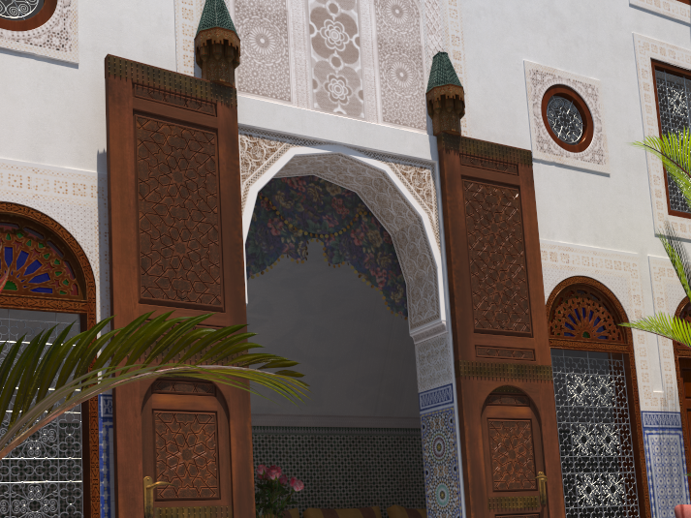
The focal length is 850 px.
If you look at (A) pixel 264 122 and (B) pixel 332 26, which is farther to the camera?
(B) pixel 332 26

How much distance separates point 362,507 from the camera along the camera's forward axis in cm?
603

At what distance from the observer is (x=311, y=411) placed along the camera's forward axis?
6208 millimetres

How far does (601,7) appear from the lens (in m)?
5.37

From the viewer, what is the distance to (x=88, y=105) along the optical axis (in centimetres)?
350

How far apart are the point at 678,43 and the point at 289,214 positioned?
2.95 metres

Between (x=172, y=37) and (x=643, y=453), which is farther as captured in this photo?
(x=643, y=453)

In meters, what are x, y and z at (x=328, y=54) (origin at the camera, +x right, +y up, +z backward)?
(-0.09, 0.93, -4.20)

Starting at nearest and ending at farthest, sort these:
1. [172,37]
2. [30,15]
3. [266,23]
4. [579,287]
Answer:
1. [172,37]
2. [266,23]
3. [579,287]
4. [30,15]

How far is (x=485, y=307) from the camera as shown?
13.7 ft

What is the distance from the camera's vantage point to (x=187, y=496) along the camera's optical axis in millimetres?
3108

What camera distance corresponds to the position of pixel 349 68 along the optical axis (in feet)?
13.9

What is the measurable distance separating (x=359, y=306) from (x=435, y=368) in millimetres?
2592

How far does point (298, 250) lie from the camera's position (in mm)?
4135

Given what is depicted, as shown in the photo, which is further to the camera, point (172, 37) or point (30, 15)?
point (30, 15)

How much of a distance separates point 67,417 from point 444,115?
116 inches

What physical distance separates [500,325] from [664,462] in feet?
4.29

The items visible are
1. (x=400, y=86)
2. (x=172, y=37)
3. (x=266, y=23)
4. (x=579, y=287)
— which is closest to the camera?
(x=172, y=37)

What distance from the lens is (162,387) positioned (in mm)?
3189

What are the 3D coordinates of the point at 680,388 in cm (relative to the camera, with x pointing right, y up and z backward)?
(187, -73, -483)

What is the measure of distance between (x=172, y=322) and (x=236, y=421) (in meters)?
0.89

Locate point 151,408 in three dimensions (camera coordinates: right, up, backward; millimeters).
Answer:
(-732, -555, -3134)

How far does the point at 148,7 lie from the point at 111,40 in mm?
248
